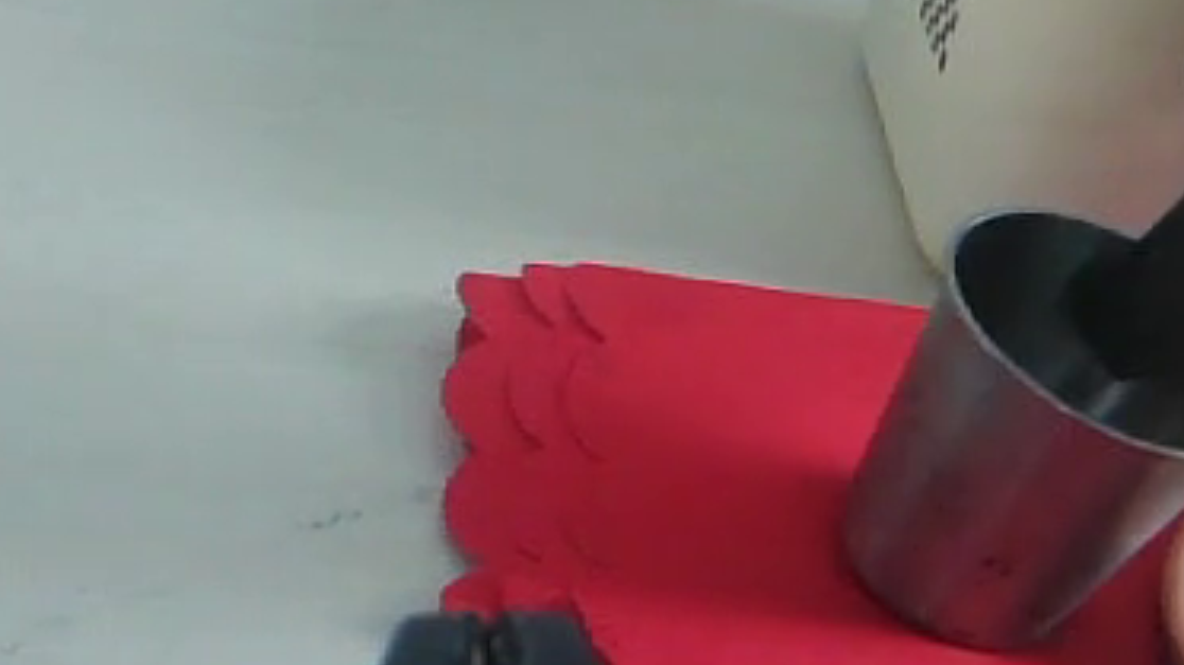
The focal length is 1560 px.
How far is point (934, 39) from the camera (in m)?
0.478
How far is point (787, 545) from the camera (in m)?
0.365
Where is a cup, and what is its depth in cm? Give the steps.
Pixel: (1023, 469)
Edge pixels: (914, 351), (1154, 535)
Apparent size = sqrt((1154 - 914)^2 + (535 - 351)^2) = 302 px
Physical size: about 6.0 cm
Distance from the camera = focal length * physical size / apparent size = 1560 * 6.0 / 302 = 31.0 cm
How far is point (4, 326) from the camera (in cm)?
41.2
